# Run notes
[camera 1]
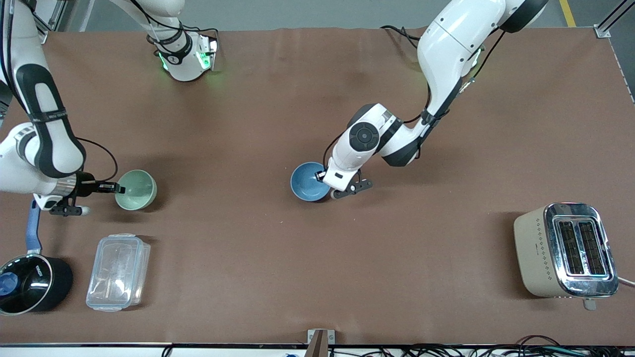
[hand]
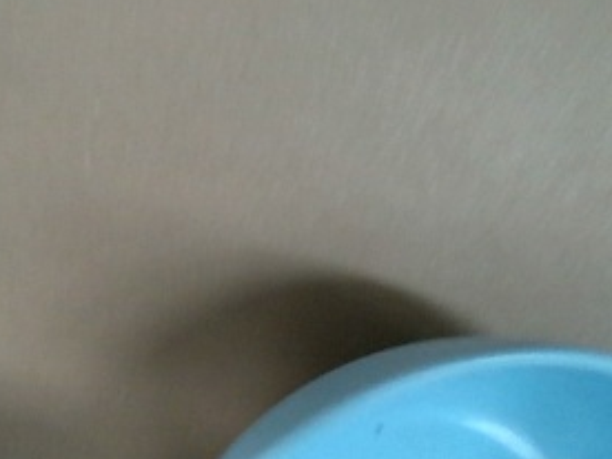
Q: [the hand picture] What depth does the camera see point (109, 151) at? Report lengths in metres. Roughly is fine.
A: 0.17 m
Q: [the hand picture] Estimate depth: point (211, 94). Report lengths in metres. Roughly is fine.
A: 0.18 m
